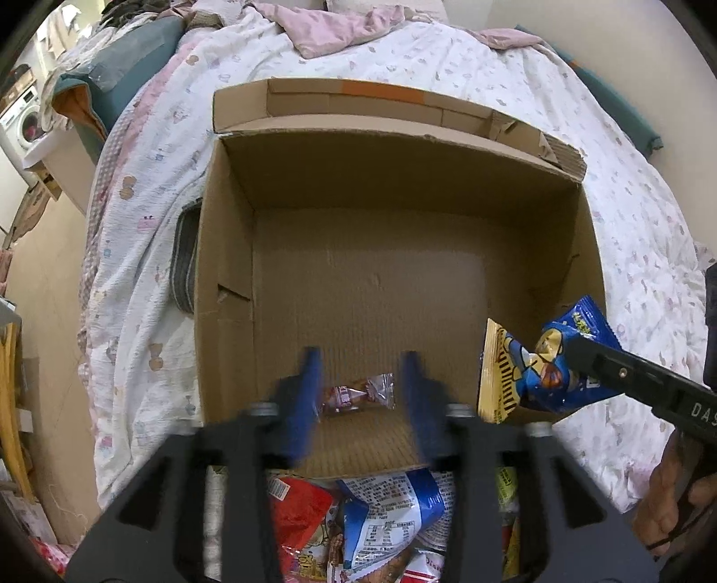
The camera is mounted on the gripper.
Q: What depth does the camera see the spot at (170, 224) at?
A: It's about 0.240 metres away.
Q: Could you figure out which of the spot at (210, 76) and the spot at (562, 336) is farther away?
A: The farther one is the spot at (210, 76).
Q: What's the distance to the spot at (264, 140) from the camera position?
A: It's roughly 0.134 metres from the lens.
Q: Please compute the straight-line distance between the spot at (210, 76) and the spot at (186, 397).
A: roughly 0.444 metres
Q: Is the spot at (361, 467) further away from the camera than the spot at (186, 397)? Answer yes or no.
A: no
